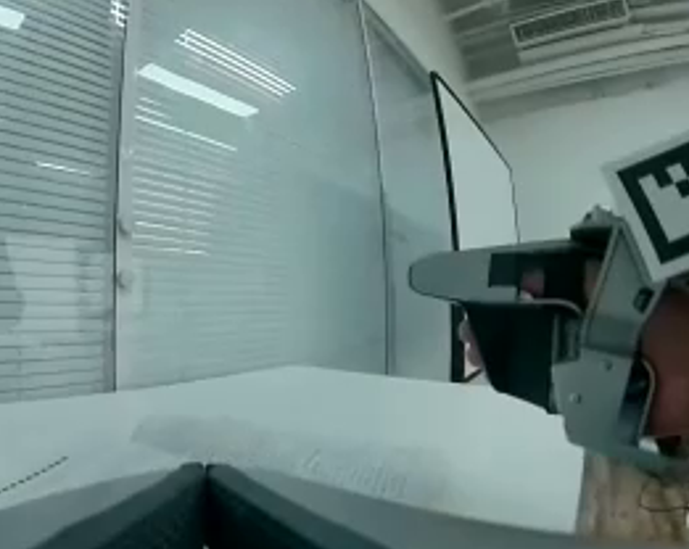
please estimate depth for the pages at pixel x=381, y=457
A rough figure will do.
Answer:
About 0.40m from the camera.
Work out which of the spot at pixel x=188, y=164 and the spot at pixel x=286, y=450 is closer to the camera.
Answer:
Closer: the spot at pixel x=286, y=450
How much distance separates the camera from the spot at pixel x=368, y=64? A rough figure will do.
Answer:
The camera is 1.57m from the spot at pixel x=368, y=64.
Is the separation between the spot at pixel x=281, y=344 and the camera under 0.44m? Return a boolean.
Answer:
False
